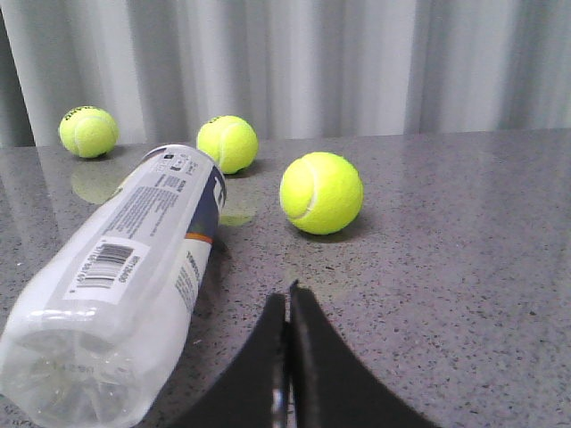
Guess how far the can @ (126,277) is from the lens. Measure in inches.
7.4

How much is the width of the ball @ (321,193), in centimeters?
6.6

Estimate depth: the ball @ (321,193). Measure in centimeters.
32.8

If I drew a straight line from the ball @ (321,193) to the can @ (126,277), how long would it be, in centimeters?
17.5

